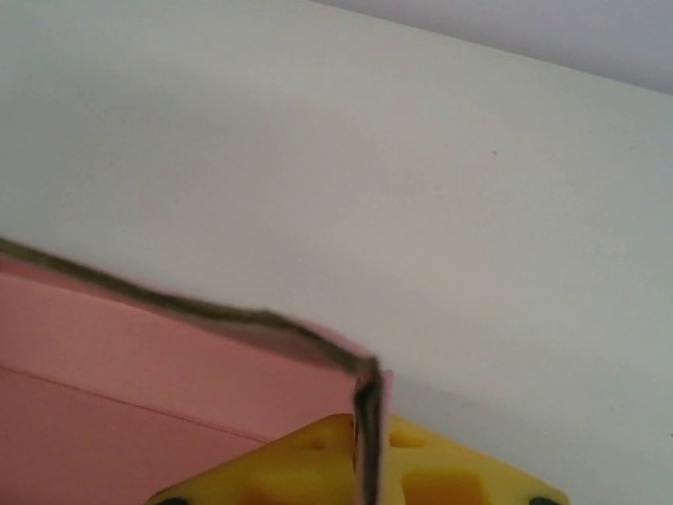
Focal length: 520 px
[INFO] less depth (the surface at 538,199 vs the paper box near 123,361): the paper box near 123,361
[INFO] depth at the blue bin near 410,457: not found
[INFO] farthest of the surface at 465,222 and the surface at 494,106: the surface at 494,106
